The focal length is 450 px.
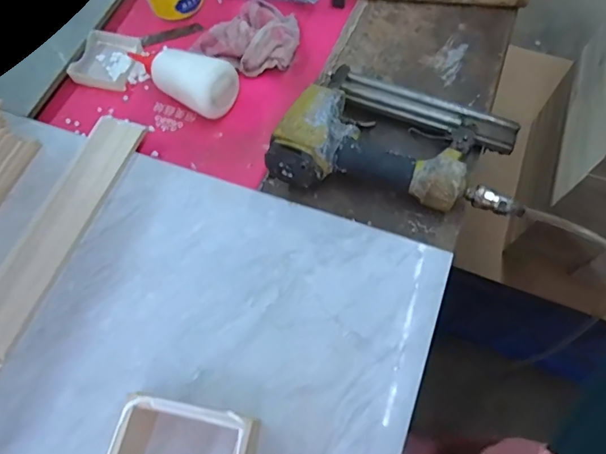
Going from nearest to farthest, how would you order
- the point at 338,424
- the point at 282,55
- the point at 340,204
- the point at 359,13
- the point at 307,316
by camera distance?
the point at 338,424 < the point at 307,316 < the point at 340,204 < the point at 282,55 < the point at 359,13

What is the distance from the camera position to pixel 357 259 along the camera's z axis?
440 millimetres

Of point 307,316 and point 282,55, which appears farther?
point 282,55

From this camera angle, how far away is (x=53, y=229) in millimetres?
472

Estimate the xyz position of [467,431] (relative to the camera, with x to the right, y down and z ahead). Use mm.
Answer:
(341, 422, 930)

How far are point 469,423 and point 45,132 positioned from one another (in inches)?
36.40

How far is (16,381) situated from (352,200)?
1.183 feet

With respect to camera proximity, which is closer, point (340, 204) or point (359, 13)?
point (340, 204)

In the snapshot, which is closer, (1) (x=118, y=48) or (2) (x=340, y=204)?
(2) (x=340, y=204)

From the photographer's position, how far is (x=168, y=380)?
0.396 meters

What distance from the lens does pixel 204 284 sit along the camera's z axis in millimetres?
436

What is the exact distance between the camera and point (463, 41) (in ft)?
1.858

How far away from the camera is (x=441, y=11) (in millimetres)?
593

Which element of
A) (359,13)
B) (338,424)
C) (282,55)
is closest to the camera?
(338,424)

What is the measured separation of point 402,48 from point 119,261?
16.53 inches

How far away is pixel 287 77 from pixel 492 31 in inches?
10.47

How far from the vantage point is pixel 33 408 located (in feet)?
1.286

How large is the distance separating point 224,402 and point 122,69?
44.1 centimetres

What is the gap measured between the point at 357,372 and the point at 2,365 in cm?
32.3

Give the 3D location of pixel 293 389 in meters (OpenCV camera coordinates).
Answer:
(-0.008, 0.141, 0.390)

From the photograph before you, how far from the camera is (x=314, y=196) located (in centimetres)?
48.6

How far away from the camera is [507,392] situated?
3.094 ft

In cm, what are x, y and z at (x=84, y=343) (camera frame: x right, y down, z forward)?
(-20.2, 10.8, 41.5)
